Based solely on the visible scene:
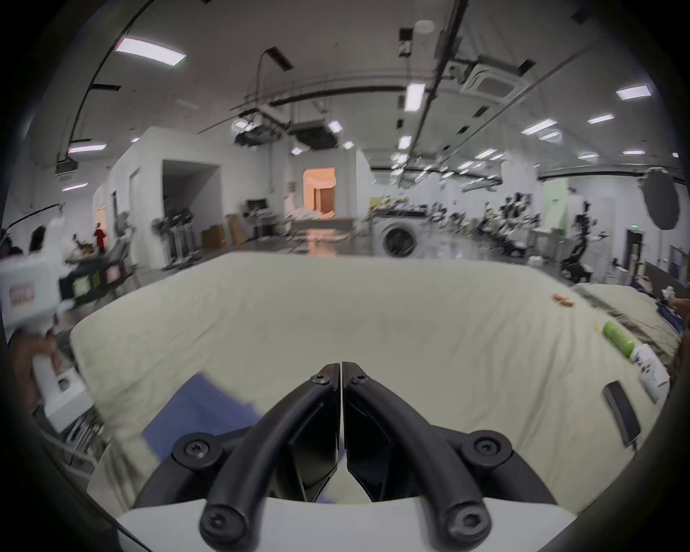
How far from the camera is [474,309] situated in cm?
49.7

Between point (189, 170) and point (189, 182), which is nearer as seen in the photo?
point (189, 170)

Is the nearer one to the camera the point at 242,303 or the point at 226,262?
the point at 242,303

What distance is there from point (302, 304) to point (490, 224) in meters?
8.803

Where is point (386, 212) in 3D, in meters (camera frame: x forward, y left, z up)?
(2.064, -0.434, 0.677)

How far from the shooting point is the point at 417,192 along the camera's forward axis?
24.705 ft

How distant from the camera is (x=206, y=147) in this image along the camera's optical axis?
367.6 centimetres

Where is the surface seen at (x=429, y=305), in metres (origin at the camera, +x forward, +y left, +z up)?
(0.536, -0.236, -0.080)

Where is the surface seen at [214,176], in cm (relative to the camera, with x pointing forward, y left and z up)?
(441.7, 359.2, 273.0)

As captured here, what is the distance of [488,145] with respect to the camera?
593.9 centimetres

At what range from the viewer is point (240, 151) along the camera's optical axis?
487.2cm

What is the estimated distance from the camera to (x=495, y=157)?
6.126 m

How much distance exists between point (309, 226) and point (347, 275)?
159.1cm

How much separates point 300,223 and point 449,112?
322.18 inches

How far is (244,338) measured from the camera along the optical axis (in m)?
0.397

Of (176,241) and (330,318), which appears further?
(176,241)

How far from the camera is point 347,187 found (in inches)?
256.89

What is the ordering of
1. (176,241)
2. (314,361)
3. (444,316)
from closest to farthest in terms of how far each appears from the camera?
(314,361) → (444,316) → (176,241)

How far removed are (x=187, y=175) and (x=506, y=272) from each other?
699.1 centimetres

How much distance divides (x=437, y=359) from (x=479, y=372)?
8.5cm

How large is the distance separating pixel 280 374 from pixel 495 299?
0.640 meters

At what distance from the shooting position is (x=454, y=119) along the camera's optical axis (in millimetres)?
6015

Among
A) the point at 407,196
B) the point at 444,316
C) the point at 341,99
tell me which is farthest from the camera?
the point at 407,196
